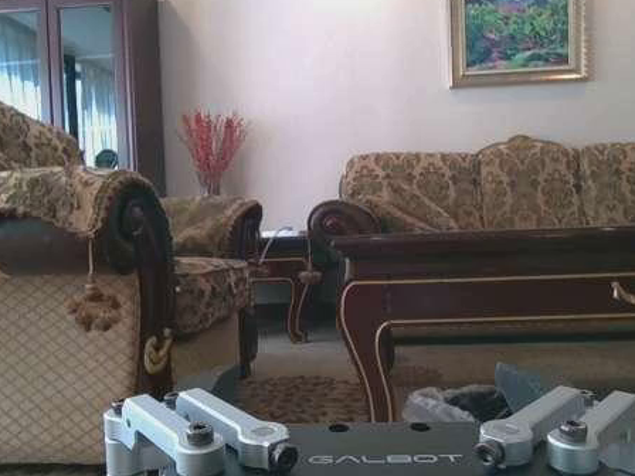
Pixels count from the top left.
- Let me check the distance from the surface at column 617, row 61 to the surface at column 469, row 352. (Unit: feet)
- 6.7ft
- Along the viewing direction, how far away is the surface at column 359, row 180 in feet?
- 10.0ft
- Depth comparison between the surface at column 268, row 201 and the surface at column 61, row 397: which is farther?
- the surface at column 268, row 201
- how far away is the surface at column 298, row 363 from the camera in this shot
(Unit: feet)
- 7.2ft
